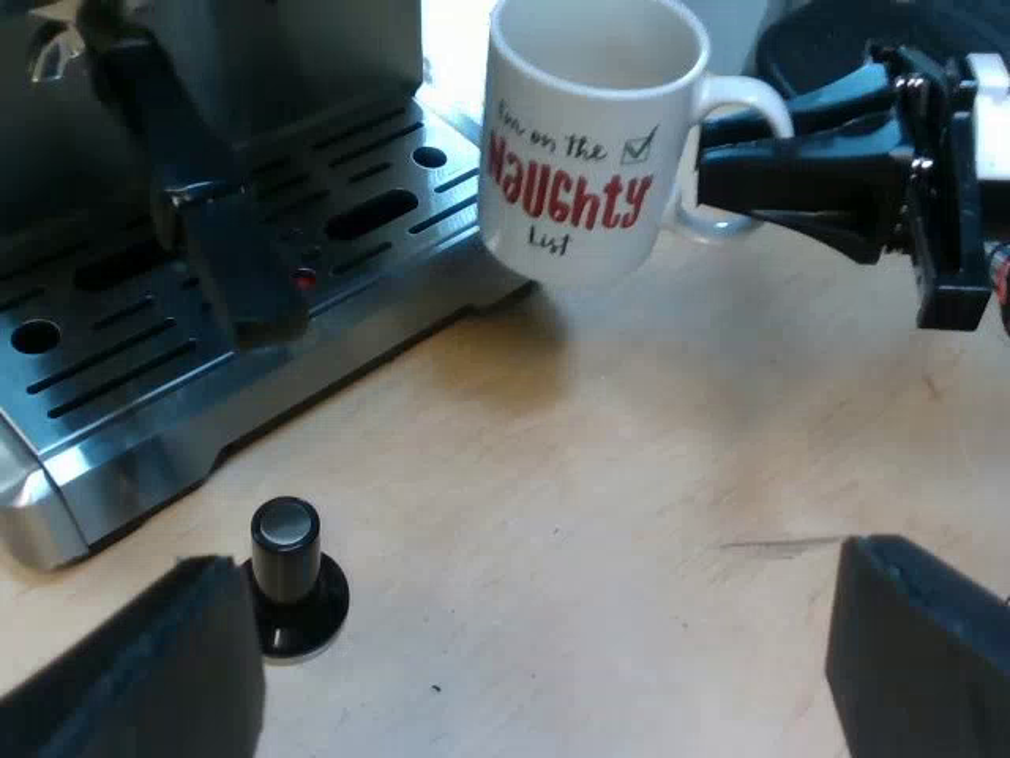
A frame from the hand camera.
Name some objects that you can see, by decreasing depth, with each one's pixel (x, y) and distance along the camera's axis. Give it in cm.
1. black coffee tamper: [300, 596], 37.8 cm
2. silver espresso machine: [216, 217], 26.4 cm

